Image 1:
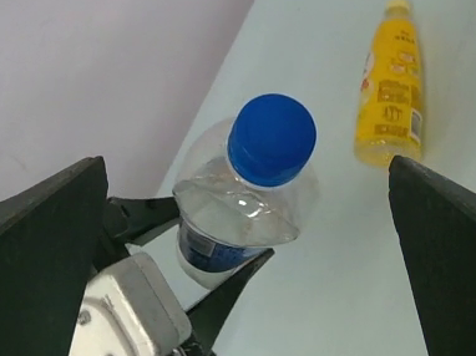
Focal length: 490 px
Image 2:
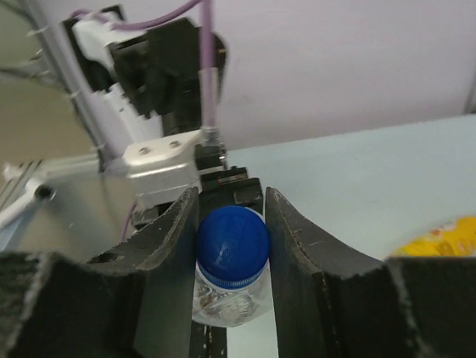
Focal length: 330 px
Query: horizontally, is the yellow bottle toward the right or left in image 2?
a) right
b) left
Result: a) right
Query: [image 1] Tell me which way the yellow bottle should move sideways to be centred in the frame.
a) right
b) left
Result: b) left
